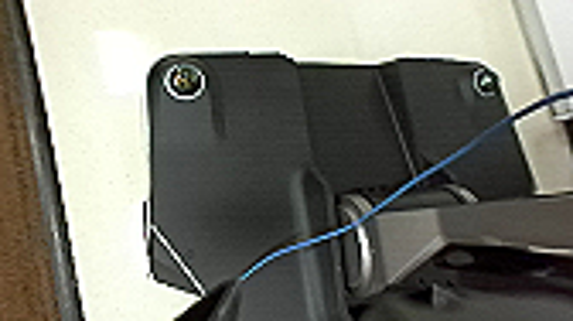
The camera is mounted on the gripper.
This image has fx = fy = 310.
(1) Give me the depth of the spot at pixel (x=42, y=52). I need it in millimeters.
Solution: 648 millimeters
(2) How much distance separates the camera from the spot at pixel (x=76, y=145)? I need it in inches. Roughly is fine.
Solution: 25 inches
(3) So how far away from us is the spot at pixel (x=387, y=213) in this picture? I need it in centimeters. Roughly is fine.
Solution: 35 centimeters
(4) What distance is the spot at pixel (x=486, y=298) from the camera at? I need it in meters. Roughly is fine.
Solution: 0.23 meters
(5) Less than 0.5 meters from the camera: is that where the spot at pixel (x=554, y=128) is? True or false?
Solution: false
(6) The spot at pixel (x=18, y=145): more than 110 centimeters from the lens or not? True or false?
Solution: false
